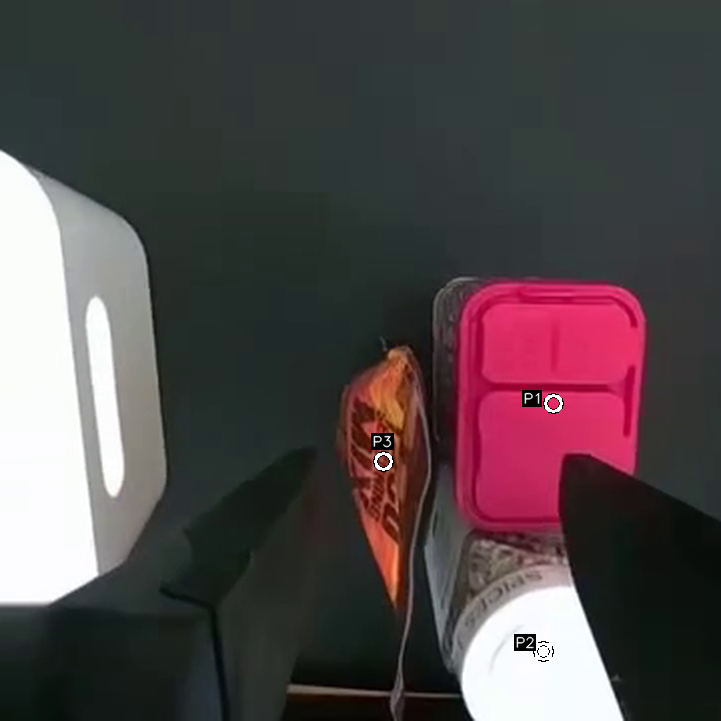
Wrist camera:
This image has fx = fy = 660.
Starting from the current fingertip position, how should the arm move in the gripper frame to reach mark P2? Right 1.0 inches / down 2.4 inches / forward 0.9 inches
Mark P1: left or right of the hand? Right
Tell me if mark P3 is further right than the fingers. No
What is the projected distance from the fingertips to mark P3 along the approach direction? 2.3 inches
